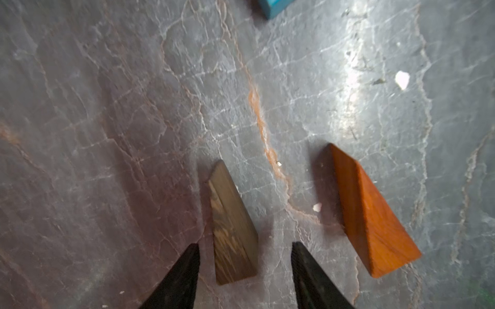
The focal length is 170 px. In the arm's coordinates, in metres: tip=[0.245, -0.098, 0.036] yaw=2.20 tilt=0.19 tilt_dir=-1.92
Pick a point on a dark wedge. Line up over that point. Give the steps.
Dark wedge: pixel (233, 228)
Where the gripper would land: (245, 251)
Gap right in the picture ≈ -0.006 m
Gap up in the picture ≈ 0.016 m
Picture right, in the arm's axes = (cos(yaw), sin(yaw)) = (cos(2.20), sin(2.20)) = (-0.589, 0.808)
Picture up, in the arm's axes = (-sin(yaw), cos(yaw)) = (-0.808, -0.589)
Move = gap right × picture right + gap up × picture up = -0.006 × (-0.589, 0.808) + 0.016 × (-0.808, -0.589) = (-0.009, -0.014) m
Goal = tip + move = (0.245, -0.098) + (-0.009, -0.014) = (0.236, -0.112) m
Distance to move = √((-0.009)² + (-0.014)²) = 0.017 m
Lined up before moving (within 0.02 m)? 0.017 < 0.02, so yes
